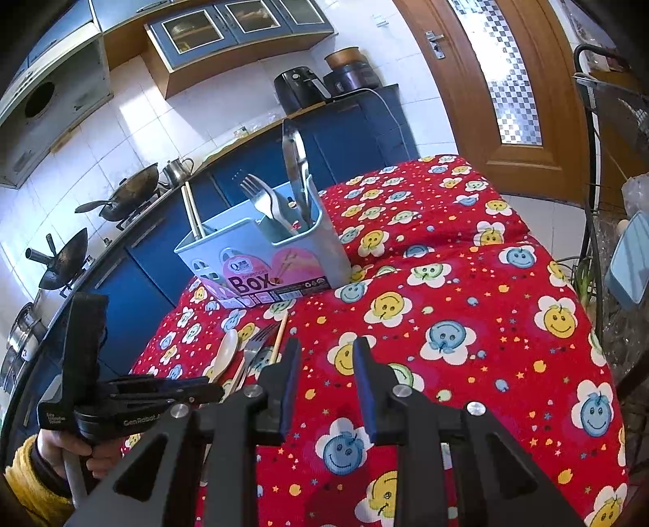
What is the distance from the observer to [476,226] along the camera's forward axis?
0.230 metres

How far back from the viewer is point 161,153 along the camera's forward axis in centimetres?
94.9

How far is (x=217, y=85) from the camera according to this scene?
99.3 cm

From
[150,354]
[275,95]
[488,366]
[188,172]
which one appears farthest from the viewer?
[275,95]

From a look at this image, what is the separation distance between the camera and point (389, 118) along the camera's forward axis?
118.2 centimetres

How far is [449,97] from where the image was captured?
96.3 cm

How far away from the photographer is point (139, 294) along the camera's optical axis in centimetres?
66.7

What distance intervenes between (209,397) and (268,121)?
126.4 cm

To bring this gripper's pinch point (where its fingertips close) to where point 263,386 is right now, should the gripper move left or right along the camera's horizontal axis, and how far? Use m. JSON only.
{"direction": "left", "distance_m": 0.024}

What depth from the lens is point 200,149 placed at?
107.4 centimetres

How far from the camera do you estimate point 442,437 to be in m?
0.062

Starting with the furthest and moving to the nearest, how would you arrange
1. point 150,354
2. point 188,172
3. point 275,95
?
point 275,95 → point 188,172 → point 150,354

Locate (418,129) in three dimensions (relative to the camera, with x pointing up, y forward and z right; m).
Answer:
(0.967, 1.284, 0.590)

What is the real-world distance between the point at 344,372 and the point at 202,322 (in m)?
0.249

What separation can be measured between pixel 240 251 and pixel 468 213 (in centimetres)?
25.5

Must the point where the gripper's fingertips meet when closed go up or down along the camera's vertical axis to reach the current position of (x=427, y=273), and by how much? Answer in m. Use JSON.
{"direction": "up", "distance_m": 0.044}

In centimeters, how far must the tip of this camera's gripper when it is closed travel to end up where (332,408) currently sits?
5.7

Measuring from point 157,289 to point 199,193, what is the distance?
0.354 metres

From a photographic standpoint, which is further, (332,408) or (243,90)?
(243,90)

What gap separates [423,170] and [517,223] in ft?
0.755

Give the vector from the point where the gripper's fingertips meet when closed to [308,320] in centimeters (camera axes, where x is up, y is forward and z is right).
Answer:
(-0.1, 10.6, -1.7)

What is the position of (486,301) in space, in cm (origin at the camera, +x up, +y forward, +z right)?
(-1.5, 15.9, 12.1)

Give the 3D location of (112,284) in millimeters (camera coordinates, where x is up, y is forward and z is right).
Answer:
(-11, 596, -702)

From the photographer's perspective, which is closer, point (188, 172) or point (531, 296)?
point (531, 296)

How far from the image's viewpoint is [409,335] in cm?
17.2

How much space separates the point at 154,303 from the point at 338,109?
1134 millimetres

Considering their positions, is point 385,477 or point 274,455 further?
point 274,455
